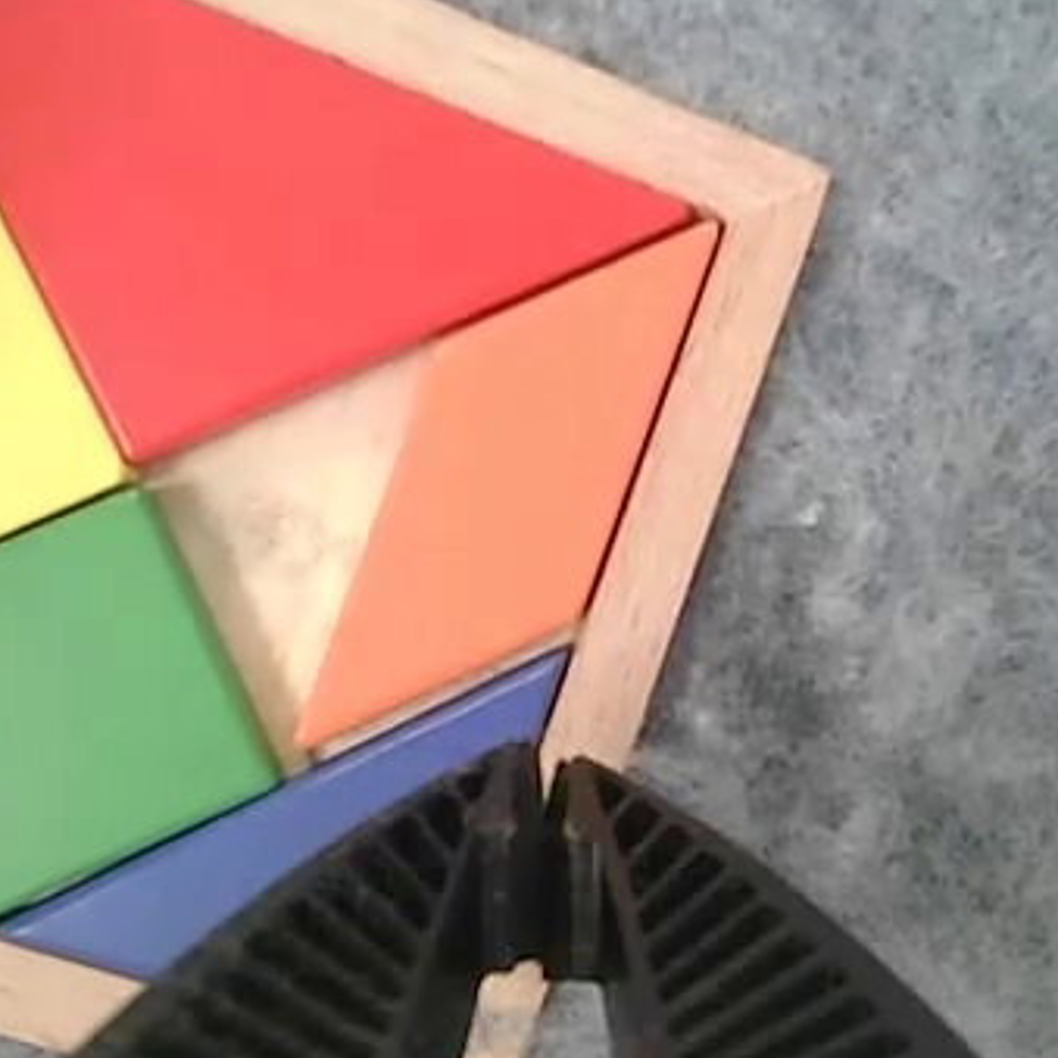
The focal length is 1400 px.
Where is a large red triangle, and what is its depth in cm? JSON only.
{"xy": [248, 216], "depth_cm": 15.2}
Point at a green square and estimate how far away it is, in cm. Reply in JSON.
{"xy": [45, 691], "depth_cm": 14.9}
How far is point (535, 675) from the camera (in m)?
0.159
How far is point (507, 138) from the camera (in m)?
0.157
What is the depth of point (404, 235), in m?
0.155
